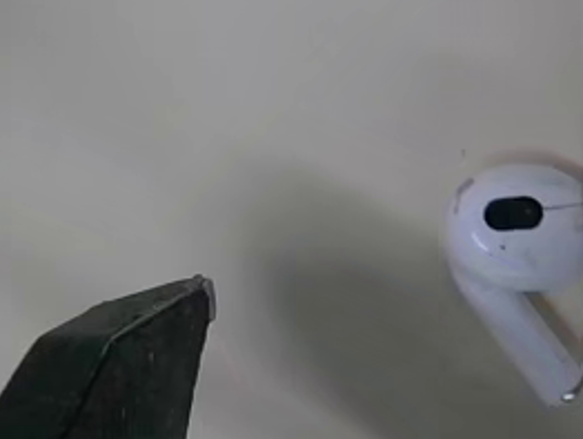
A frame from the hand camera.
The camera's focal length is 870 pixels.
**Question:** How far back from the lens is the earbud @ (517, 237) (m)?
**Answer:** 0.099 m

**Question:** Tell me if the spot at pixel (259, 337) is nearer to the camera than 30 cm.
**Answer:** yep

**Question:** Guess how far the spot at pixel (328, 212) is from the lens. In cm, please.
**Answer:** 11.3 cm

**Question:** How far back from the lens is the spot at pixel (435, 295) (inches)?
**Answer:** 4.4 in

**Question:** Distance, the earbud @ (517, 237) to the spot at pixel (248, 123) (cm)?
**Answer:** 3.7 cm

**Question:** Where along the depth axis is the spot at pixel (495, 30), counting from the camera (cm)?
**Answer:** 10.1 cm

